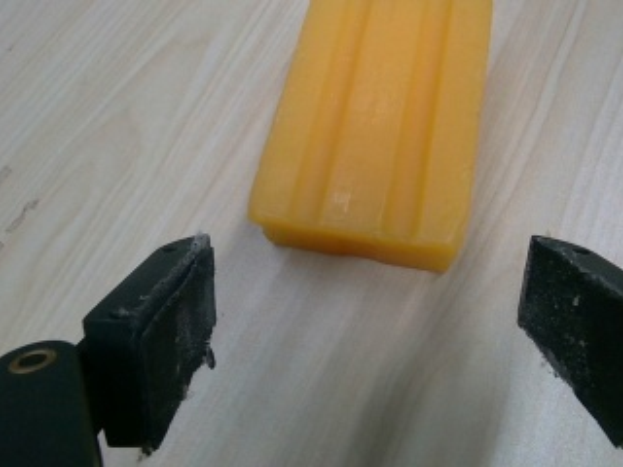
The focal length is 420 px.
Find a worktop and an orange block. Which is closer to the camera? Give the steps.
Worktop: pixel (65, 117), depth ≈ 20.6 cm
Orange block: pixel (376, 125), depth ≈ 14.0 cm
Depths: 14.0 < 20.6
Closer: orange block
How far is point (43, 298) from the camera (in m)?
0.174
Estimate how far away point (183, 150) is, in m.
0.189
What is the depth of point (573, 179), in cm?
15.8
